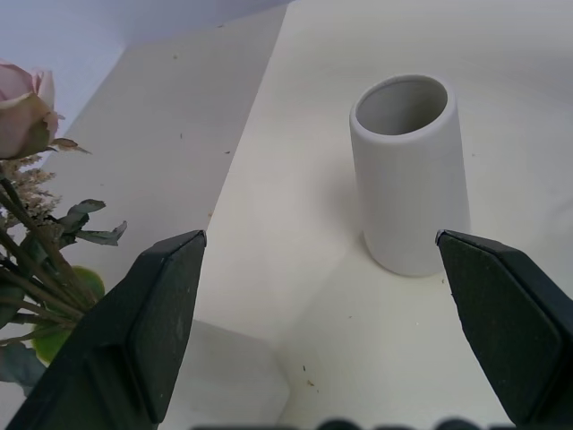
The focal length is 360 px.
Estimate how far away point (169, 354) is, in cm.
7.4
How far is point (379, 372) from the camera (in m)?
0.251
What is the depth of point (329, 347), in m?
0.274
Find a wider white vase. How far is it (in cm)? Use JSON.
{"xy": [410, 170], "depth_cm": 19.0}
